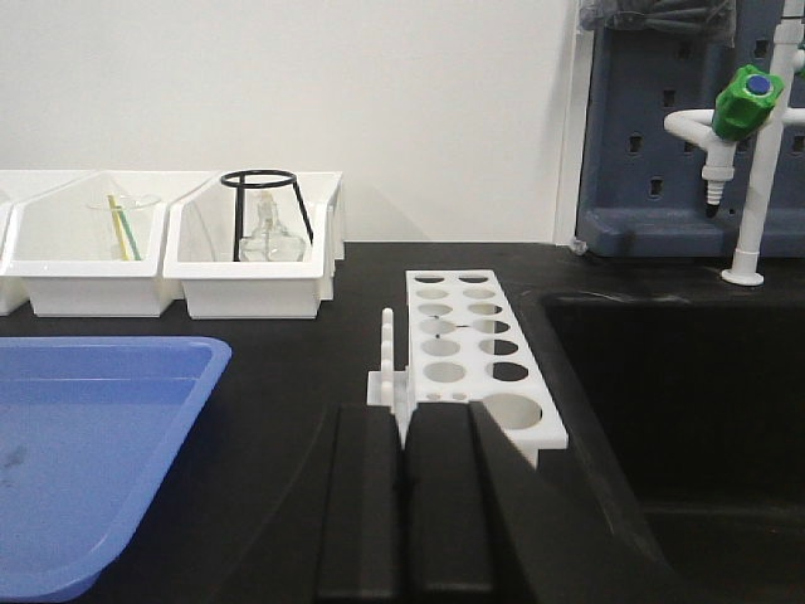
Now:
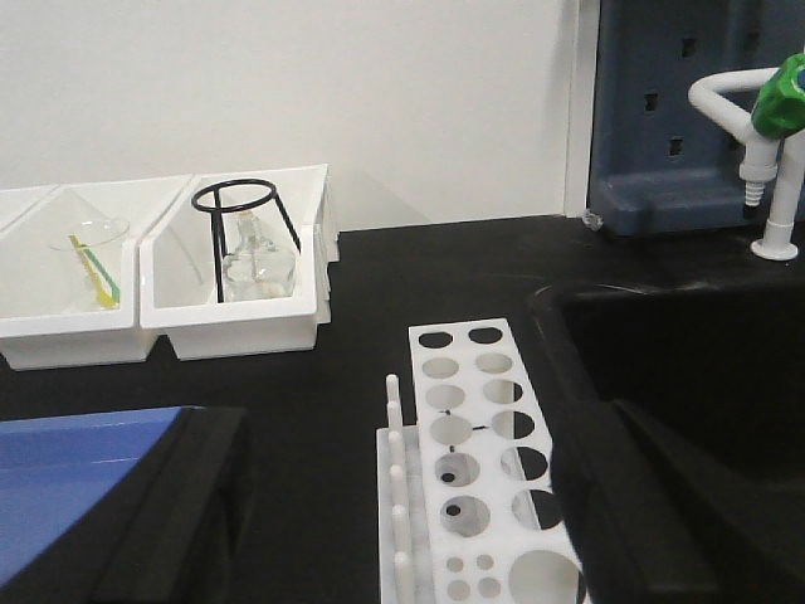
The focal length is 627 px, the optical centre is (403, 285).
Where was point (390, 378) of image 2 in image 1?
[386, 311]
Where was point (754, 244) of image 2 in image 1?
[723, 272]
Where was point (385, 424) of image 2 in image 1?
[376, 372]
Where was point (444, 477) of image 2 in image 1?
[429, 352]
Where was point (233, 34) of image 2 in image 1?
[272, 55]
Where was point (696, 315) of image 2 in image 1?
[668, 325]
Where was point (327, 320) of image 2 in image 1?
[330, 297]
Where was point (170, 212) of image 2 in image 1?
[199, 190]
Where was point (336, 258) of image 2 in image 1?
[342, 257]
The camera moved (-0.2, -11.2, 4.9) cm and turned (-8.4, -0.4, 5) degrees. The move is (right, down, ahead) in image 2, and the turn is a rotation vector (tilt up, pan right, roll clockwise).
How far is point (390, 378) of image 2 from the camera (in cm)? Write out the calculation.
In image 1: (386, 311)
Lens distortion: small
With the camera's turn undone = (386, 311) rotated by (8.4, 0.4, -5) degrees = (389, 220)
Disparity in y = 220 − 378 = -158 px
Pixels from centre = 220 − 285 = -65 px
Depth = (focal length × move down − pixels from centre × move ahead) ÷ disparity = (627 × (-11.2) − (-65) × 4.9) ÷ (-158) = (-7022.4 − (-318.5)) ÷ (-158) = -6703.9 ÷ (-158) = 42.4 cm
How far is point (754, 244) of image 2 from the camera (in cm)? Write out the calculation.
In image 1: (723, 272)
Lens distortion: small
With the camera's turn undone = (723, 272) rotated by (8.4, 0.4, -5) degrees = (728, 150)
Disparity in y = 150 − 244 = -94 px
Pixels from centre = 150 − 285 = -135 px
Depth = (focal length × move down − pixels from centre × move ahead) ÷ disparity = (627 × (-11.2) − (-135) × 4.9) ÷ (-94) = (-7022.4 − (-661.5)) ÷ (-94) = -6360.9 ÷ (-94) = 67.7 cm
